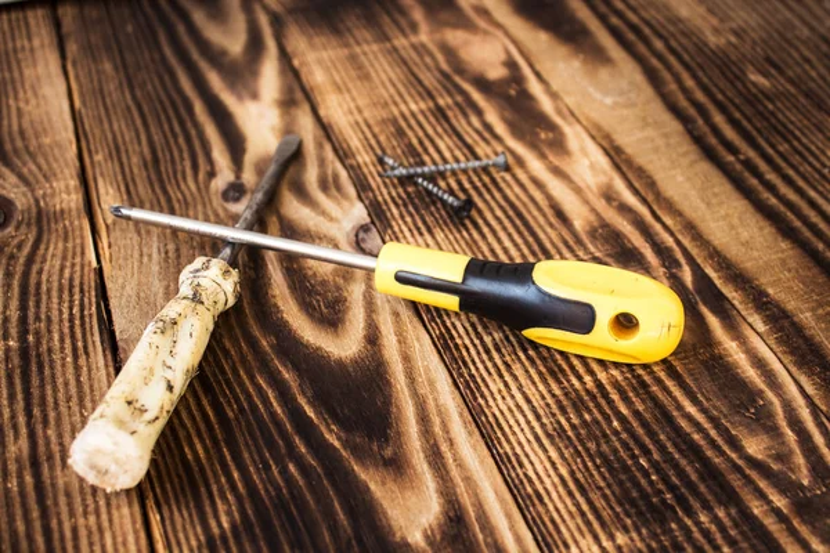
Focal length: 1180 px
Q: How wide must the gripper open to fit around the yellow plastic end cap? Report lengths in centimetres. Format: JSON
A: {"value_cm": 3.0}
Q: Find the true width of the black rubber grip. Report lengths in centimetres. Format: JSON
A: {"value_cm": 2.1}
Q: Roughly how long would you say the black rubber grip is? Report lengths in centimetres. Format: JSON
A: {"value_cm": 7.0}
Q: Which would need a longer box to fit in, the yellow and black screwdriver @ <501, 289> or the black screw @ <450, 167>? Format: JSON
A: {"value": "yellow and black screwdriver"}
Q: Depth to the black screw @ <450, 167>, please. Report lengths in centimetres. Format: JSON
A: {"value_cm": 48.5}
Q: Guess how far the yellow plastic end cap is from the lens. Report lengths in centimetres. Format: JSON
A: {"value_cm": 39.1}
